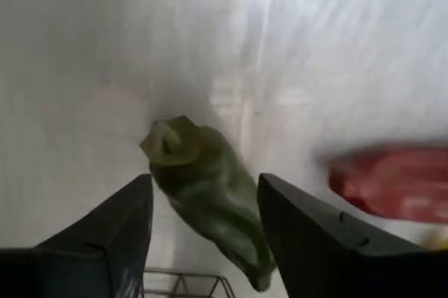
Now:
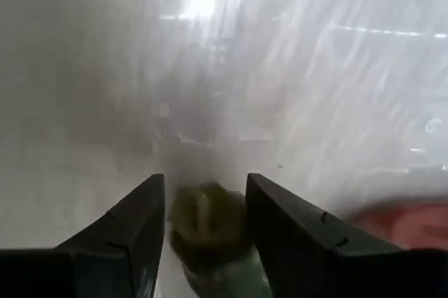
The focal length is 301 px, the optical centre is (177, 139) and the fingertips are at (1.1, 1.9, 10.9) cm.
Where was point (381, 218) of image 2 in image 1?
[365, 160]
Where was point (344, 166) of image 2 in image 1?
[324, 110]
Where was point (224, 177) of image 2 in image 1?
[199, 115]
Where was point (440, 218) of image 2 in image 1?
[423, 160]
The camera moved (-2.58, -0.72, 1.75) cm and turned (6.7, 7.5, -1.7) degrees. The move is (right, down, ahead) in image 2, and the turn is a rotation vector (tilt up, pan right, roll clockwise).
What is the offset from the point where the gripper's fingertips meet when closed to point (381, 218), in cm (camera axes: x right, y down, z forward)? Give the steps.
Same point in image 1: (365, 160)
Lens distortion: small
Without the rotation = (365, 160) rotated by (-6.7, -7.5, 1.7) degrees = (315, 198)
Shift in x = 315 - 381 = -66 px
Pixels from centre = 315 - 177 = 138 px
Depth = (focal length * move right - pixels from centre * move ahead) / shift = (301 * (-2.58) - 138 * 1.75) / (-66) = (-776.58 - 241.5) / (-66) = -1018.08 / (-66) = 15.4 cm
Right of the camera: about 10.6 cm
Down from the camera: about 4.1 cm
From the fingertips = (right, down, depth) - fingertips = (10.6, 4.1, 15.4) - (1.1, 1.9, 10.9) = (9.5, 2.2, 4.5) cm
Would closing now pinch that exact spot? no
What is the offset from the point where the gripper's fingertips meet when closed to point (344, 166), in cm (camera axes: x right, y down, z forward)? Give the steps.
Same point in image 1: (324, 110)
Lens distortion: small
Without the rotation = (324, 110) rotated by (-6.7, -7.5, 1.7) degrees = (278, 149)
Shift in x = 278 - 344 = -66 px
Pixels from centre = 278 - 177 = 101 px
Depth = (focal length * move right - pixels from centre * move ahead) / shift = (301 * (-2.58) - 101 * 1.75) / (-66) = (-776.58 - 176.75) / (-66) = -953.33 / (-66) = 14.4 cm
Right of the camera = (x - centre x) * depth / focal length = (344 - 177) * 14.4 / 301 = 8.0 cm
Down from the camera = (y - centre y) * depth / focal length = (166 - 139) * 14.4 / 301 = 1.3 cm
From the fingertips = (right, down, depth) - fingertips = (8.0, 1.3, 14.4) - (1.1, 1.9, 10.9) = (6.9, -0.6, 3.5) cm
Would closing now pinch that exact spot? no
